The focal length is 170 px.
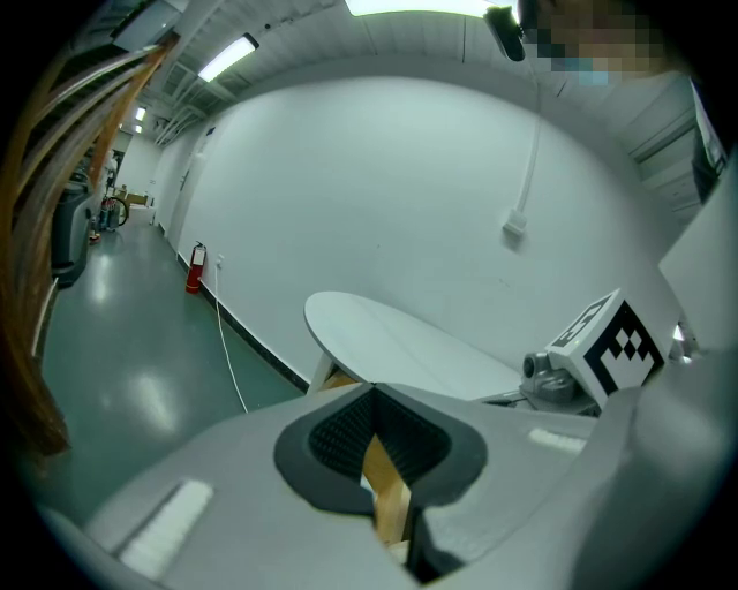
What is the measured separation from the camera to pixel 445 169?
662 mm

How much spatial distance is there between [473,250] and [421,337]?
1.489ft

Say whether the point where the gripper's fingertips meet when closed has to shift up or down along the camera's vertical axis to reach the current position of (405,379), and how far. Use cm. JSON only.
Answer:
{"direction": "down", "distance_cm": 7.1}

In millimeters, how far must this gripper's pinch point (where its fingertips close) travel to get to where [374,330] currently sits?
278

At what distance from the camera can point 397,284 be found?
0.765 metres

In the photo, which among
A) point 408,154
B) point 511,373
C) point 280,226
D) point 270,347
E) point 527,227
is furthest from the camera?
point 270,347

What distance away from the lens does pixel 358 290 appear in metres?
0.818

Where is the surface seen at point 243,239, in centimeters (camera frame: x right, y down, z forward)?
(-88.8, -40.1, 103.3)

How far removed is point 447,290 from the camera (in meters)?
0.706

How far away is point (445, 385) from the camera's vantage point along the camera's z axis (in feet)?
0.906

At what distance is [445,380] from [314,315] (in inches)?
10.89

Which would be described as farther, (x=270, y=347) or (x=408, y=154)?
(x=270, y=347)

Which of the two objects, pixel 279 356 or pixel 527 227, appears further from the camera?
pixel 279 356

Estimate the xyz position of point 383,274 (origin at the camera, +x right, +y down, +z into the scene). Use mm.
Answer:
(58, -96, 780)

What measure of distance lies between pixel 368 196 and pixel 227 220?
3.839 feet

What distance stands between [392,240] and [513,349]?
74.2 cm

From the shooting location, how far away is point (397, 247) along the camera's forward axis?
29.66 inches

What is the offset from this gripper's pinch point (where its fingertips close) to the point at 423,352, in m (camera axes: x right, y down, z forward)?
(0.117, 0.079, 0.280)

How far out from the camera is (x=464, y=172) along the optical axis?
0.640 metres

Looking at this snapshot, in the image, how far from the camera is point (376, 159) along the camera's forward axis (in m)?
0.747

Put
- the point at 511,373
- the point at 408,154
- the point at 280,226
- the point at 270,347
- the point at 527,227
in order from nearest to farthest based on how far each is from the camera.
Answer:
the point at 511,373 → the point at 527,227 → the point at 408,154 → the point at 280,226 → the point at 270,347

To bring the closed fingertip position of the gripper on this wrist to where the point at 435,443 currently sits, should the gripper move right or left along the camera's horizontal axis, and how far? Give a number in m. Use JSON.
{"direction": "right", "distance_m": 0.019}

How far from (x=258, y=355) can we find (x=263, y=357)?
0.038 meters

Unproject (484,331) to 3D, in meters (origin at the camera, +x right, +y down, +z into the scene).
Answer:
(0.496, 0.153, 0.670)

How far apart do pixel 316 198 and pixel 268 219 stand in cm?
37.3

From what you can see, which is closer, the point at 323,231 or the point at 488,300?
the point at 488,300

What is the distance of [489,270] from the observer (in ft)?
2.133
